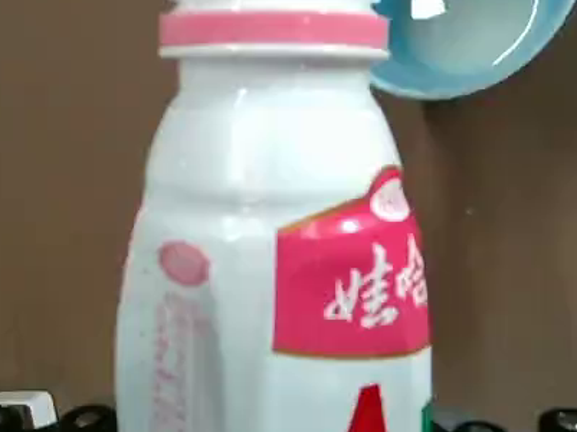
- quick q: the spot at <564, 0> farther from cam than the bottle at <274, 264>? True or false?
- True
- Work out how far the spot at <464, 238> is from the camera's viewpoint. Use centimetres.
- 23.1 cm
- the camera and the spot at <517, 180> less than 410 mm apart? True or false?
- True
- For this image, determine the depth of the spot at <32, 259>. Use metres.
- 0.331 m
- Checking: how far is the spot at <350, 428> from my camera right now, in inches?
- 3.5 in
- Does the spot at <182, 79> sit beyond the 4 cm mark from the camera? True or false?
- True
